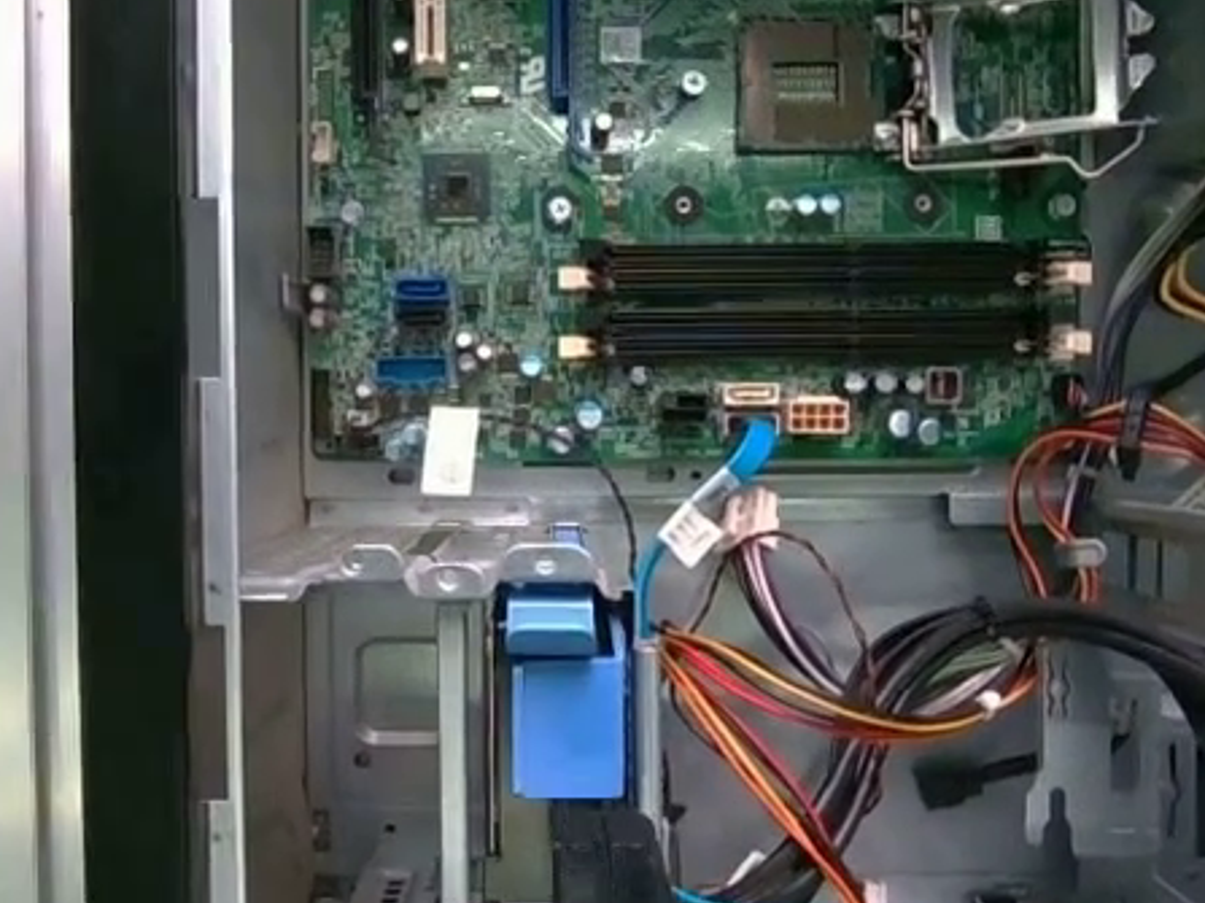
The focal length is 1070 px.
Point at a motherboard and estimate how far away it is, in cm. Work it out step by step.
Position in the image: (677, 160)
Opposite edges: (308, 125), (1028, 125)
Apparent span = 1028 − 308 = 720 px
Real span ≈ 22.0 cm
Distance = focal length × real span / apparent span = 1070 × 22.0 / 720 = 32.7 cm
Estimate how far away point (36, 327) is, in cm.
36.3
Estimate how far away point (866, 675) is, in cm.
30.5
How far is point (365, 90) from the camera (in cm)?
33.0
